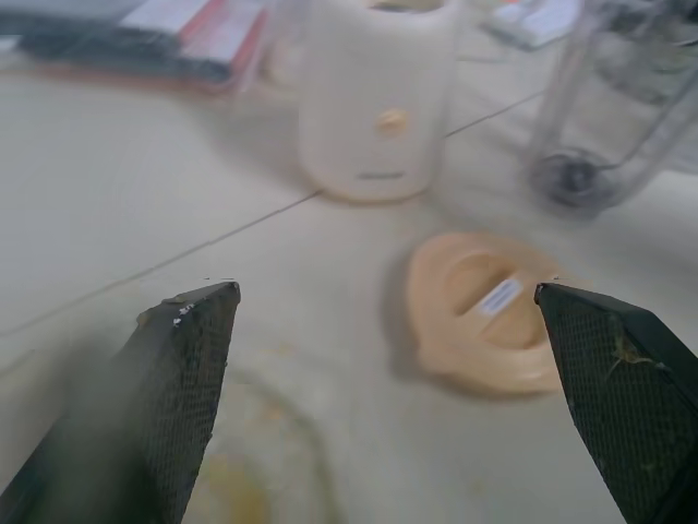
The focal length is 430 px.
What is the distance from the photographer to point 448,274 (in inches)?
12.06

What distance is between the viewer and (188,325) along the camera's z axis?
72 millimetres

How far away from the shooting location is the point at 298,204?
37.4 centimetres

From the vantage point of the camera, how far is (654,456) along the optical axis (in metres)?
0.063

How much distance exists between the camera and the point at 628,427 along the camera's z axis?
2.68 inches

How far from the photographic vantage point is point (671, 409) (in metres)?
0.060

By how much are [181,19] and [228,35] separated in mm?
54

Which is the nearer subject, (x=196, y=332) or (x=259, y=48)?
(x=196, y=332)

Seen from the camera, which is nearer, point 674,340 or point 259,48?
point 674,340

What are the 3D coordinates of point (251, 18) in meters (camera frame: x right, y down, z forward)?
(-0.115, -0.295, 0.512)

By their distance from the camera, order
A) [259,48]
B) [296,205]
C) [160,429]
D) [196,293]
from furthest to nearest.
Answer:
[259,48] > [296,205] > [196,293] > [160,429]

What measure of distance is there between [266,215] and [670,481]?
12.97 inches

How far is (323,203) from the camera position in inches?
14.85

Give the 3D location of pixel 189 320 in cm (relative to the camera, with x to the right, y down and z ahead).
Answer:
(-2.7, 0.9, 7.3)

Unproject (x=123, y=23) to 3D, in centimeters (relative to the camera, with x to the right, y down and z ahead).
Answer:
(-23.7, -25.6, 45.3)

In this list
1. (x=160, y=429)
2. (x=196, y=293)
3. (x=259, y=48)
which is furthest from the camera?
(x=259, y=48)

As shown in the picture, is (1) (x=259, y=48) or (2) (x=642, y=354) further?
(1) (x=259, y=48)

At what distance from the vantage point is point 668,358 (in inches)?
2.50

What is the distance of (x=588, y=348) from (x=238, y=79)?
1.503 feet

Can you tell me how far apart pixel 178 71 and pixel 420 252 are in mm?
336

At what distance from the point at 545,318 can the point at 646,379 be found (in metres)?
0.033

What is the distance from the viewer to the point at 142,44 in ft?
1.450
